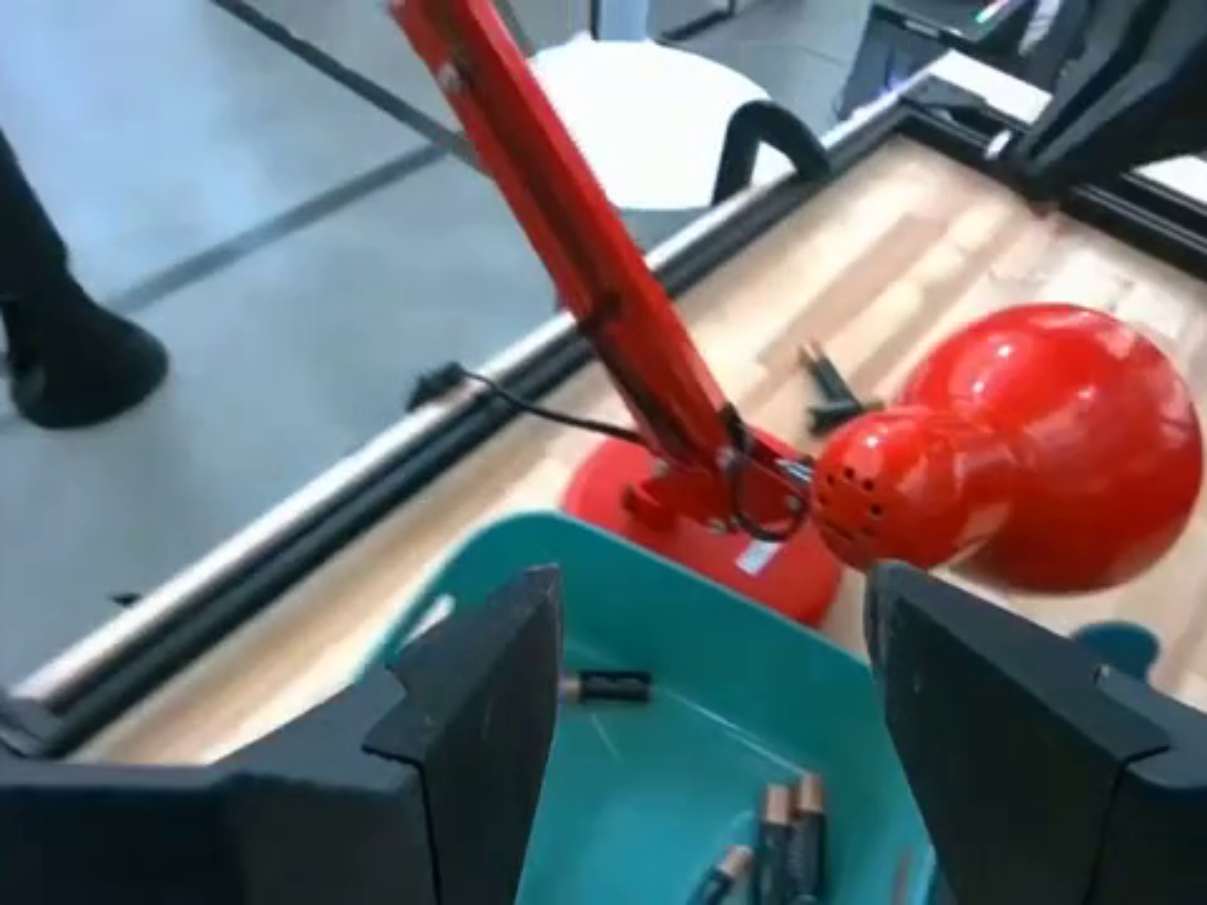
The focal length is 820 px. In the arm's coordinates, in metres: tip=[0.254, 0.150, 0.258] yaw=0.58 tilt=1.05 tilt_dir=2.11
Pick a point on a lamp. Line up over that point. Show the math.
Lamp: at (821, 380)
Where the gripper would land: below the image
Error right in the image: about 0.115 m
Error up in the image: about 0.316 m
Image right, in the arm's axes = (cos(yaw), sin(yaw)) = (cos(0.58), sin(0.58)) = (0.836, 0.548)
Image up, in the arm's axes = (-sin(yaw), cos(yaw)) = (-0.548, 0.836)
Move = error right * image right + error up * image up = 0.115 * (0.836, 0.548) + 0.316 * (-0.548, 0.836) = (-0.077, 0.327) m
New position = tip + move = (0.254, 0.150) + (-0.077, 0.327) = (0.177, 0.477) m
Distance to move = sqrt((-0.077)^2 + 0.327^2) = 0.336 m
Lined up already (within 0.02 m)? 0.336 >= 0.02, so no
